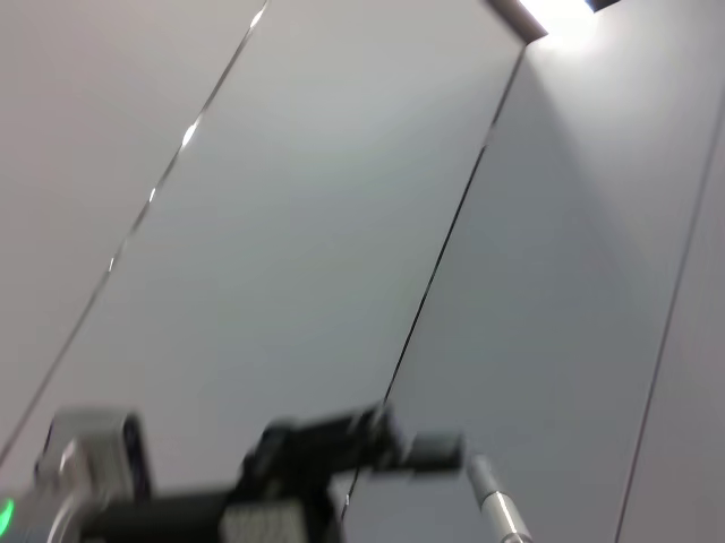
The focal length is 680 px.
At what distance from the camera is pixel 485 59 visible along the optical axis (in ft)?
3.75

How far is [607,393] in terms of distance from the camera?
681mm

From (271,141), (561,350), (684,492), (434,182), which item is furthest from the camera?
(434,182)

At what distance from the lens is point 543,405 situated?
2.414ft

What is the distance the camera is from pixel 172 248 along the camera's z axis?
82.7 cm

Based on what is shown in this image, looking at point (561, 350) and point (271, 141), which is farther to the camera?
point (271, 141)

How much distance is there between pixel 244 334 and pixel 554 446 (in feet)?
1.29

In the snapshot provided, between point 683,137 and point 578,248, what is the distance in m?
0.17

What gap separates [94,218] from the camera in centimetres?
78.2

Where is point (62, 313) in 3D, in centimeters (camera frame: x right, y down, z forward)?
(-33.3, 4.4, 75.1)

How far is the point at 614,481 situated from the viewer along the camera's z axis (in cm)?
62.7

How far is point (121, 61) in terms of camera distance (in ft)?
2.68

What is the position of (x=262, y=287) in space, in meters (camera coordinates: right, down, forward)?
(-0.139, 0.019, 0.883)

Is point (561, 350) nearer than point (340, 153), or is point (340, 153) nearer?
point (561, 350)

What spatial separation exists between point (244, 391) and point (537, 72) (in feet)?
2.20

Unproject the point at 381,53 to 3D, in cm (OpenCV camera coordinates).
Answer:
(1.7, -32.9, 102.9)

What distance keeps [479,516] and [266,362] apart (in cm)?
32.0

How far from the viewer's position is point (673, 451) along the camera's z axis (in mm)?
599

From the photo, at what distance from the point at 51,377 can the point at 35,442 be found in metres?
0.07

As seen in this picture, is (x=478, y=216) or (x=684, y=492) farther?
(x=478, y=216)

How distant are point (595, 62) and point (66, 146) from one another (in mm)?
708

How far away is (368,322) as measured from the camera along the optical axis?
96.2 cm

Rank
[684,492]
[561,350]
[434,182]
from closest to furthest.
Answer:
1. [684,492]
2. [561,350]
3. [434,182]
